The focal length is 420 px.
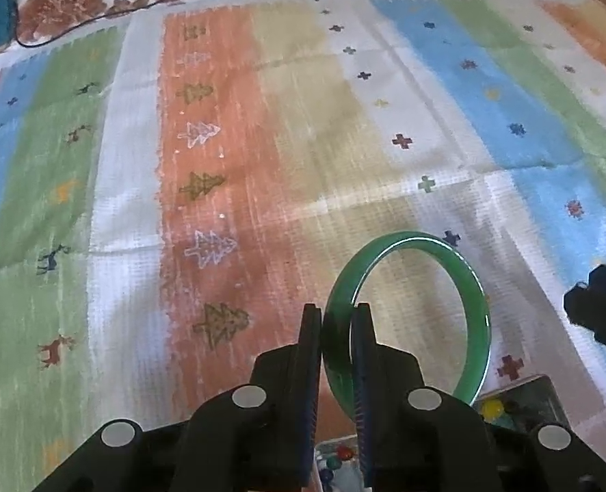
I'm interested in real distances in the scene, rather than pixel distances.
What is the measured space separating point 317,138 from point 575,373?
12.09 inches

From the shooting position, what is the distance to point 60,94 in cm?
44.9

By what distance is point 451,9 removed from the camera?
56.1cm

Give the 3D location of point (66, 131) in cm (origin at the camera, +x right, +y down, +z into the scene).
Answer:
(-27.1, -12.3, 41.0)

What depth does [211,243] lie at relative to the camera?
0.334m

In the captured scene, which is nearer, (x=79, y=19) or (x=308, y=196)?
(x=308, y=196)

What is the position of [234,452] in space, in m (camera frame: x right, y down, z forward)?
(-0.012, 0.035, 0.064)

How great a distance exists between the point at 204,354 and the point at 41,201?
0.765 ft

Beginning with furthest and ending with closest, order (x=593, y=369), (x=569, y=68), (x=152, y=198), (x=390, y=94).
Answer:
(x=569, y=68) → (x=390, y=94) → (x=152, y=198) → (x=593, y=369)

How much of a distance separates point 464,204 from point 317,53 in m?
0.268

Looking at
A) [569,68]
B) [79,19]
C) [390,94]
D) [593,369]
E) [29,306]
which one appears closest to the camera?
[593,369]

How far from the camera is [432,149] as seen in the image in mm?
382

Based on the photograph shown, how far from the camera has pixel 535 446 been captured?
58 millimetres

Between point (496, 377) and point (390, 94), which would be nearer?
point (496, 377)

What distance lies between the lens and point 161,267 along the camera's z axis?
0.321 metres

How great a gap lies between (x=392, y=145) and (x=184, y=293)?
0.763 feet

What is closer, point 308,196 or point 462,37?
point 308,196

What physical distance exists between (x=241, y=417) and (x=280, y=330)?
22.3 cm

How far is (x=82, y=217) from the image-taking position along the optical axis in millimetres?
344

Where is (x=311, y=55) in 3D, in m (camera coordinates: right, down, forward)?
(0.008, -0.231, 0.473)

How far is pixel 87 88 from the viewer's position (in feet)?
1.471

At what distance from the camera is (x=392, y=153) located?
0.379 m

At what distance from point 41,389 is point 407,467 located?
0.301m
